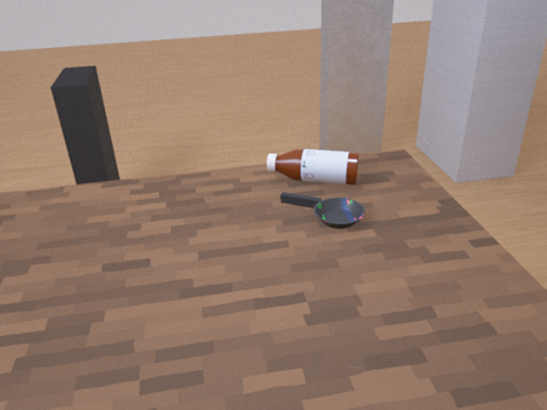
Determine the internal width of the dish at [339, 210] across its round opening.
0.067 meters.
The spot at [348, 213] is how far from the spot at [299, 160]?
0.128 meters.
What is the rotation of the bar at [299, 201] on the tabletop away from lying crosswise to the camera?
21°.
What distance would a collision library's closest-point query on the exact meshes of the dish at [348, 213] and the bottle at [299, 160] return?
0.055 meters.
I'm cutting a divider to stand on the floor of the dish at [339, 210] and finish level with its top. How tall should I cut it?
0.013 meters.
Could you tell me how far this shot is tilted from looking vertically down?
60°.
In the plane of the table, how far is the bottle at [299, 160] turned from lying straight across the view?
13°.
